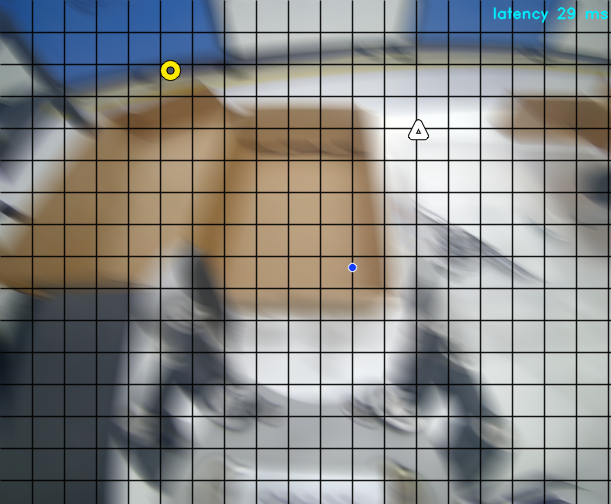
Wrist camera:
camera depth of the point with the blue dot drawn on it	29.9 cm
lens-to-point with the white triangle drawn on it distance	42.4 cm
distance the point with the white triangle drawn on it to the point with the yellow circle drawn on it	162.4 cm
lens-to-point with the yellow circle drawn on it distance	133.7 cm
